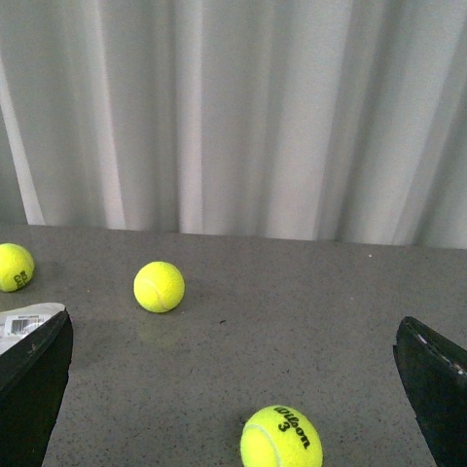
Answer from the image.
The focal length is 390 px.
How much left-right adjustment before the fingers are lined up with the ball at 278,437, in centimetres? A rough figure will do.
6 cm to the right, roughly.
In the wrist-mounted camera's picture, how far above or below the tool's aim does the ball at 278,437 appear, in centimetres? A rough figure will do.
Jog 22 cm down.
Camera distance of the ball at 278,437, in centimetres? A rough figure will do.
The depth is 31 cm.
